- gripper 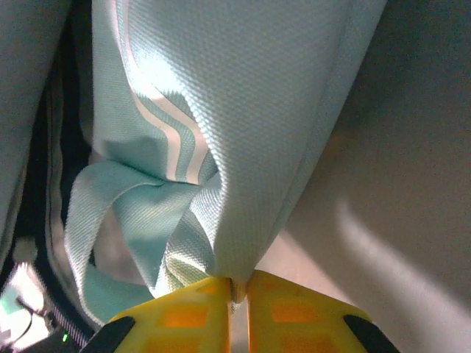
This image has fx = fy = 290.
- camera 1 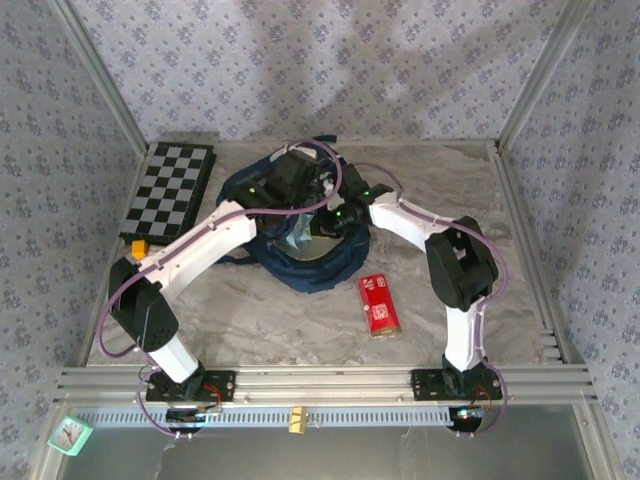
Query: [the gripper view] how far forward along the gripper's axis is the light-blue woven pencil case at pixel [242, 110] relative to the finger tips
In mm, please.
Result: 6 mm.
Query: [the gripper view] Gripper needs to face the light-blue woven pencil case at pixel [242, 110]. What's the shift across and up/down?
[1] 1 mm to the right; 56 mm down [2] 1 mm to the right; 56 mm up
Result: 2
